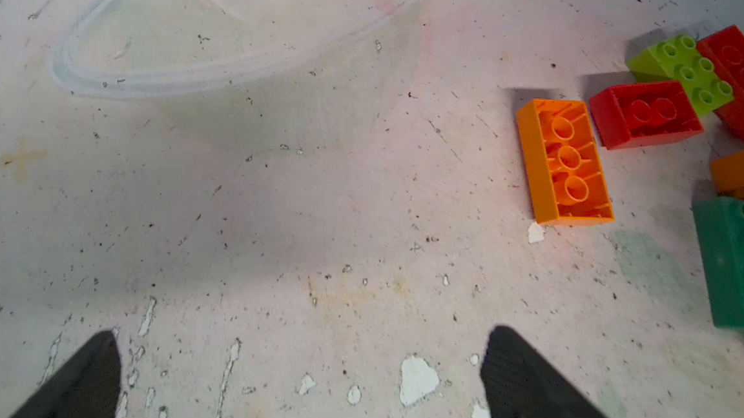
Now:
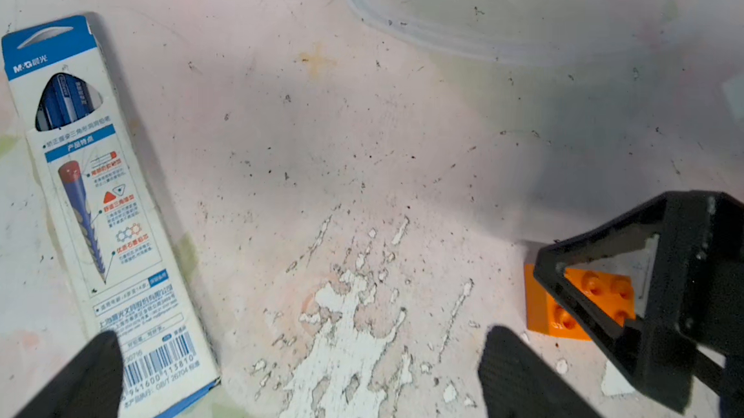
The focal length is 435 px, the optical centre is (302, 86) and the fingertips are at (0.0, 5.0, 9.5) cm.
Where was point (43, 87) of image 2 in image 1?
out of view
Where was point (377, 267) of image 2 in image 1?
[124, 372]
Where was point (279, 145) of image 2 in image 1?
out of view
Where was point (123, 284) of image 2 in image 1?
out of view
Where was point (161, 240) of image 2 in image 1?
out of view
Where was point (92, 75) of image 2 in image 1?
out of view
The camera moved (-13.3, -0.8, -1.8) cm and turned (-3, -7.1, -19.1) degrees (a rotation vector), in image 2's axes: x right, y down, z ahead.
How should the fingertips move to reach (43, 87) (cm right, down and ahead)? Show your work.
In image 1: out of view, so can't triangulate
Estimated depth: about 23.5 cm
Right of the camera = (x - centre x) * depth / focal length = (43 - 302) * 23.5 / 435 = -14.0 cm
Down from the camera = (y - centre y) * depth / focal length = (87 - 86) * 23.5 / 435 = 0.1 cm
Offset = (right, down, depth) - fingertips = (-14.0, 0.1, 23.5) - (0.0, 5.0, 9.5) = (-14.0, -4.9, 14.0) cm
Would the fingertips close on that exact spot? no
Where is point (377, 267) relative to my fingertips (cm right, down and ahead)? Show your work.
In image 1: (124, 372)
Lens distortion: small
With the camera's turn undone = (124, 372) rotated by (3, 7.1, 19.1) degrees = (115, 268)
Disparity in x = 115 - 377 = -262 px
Pixels from centre = 115 - 302 = -187 px
Depth = (focal length * move right - pixels from centre * move ahead) / disparity = (435 * (-13.3) - (-187) * (-1.8)) / (-262) = (-5785.5 - 336.6) / (-262) = -6122.1 / (-262) = 23.4 cm
Right of the camera: about 4.0 cm
Down from the camera: about 9.1 cm
Offset = (right, down, depth) - fingertips = (4.0, 9.1, 23.4) - (0.0, 5.0, 9.5) = (4.0, 4.1, 13.9) cm
Would the fingertips close on that exact spot? no
